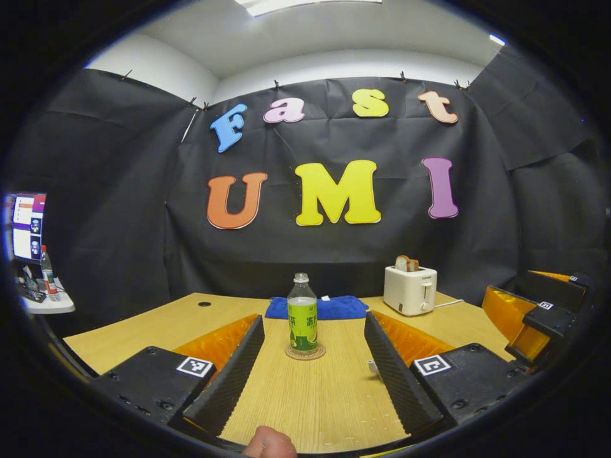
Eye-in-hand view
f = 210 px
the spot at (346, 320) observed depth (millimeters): 521
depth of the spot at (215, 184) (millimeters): 883
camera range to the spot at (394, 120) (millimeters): 784
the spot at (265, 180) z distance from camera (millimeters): 856
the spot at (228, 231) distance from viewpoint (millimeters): 830
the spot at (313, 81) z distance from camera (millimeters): 914
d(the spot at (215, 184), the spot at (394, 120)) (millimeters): 932
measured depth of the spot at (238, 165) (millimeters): 893
